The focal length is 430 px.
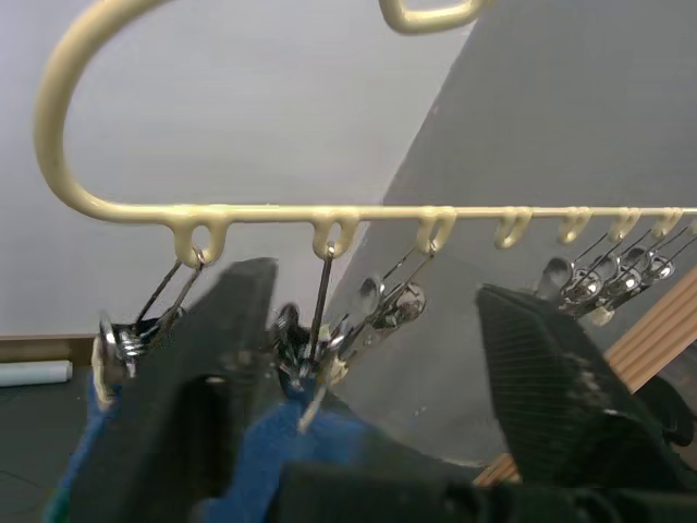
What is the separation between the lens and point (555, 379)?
0.240ft

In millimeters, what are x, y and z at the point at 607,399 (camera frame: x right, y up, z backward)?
(41, -21, -67)

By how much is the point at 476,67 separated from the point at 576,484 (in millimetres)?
926

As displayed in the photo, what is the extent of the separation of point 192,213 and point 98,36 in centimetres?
4.5

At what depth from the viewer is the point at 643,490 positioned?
0.065m

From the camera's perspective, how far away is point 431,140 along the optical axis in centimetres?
95.5

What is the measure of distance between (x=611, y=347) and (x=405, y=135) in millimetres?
675

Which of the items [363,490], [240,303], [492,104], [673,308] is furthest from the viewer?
[492,104]

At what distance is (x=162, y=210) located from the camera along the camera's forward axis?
0.331 ft

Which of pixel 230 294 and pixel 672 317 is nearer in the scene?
pixel 230 294

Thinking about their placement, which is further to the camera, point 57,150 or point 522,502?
point 57,150

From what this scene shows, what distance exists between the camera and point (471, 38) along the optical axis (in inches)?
33.69

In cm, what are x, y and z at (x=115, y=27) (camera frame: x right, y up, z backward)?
(-5.5, 5.6, -9.9)

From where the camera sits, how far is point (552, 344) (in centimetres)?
7.6

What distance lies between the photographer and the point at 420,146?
97.6 cm

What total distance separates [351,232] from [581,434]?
0.083 m

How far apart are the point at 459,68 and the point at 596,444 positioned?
0.946 m

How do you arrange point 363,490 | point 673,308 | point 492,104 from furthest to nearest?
1. point 492,104
2. point 673,308
3. point 363,490

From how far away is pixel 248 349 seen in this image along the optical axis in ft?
0.242

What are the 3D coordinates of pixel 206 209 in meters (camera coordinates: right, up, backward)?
(-0.035, 0.013, -0.105)

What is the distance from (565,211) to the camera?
204 millimetres
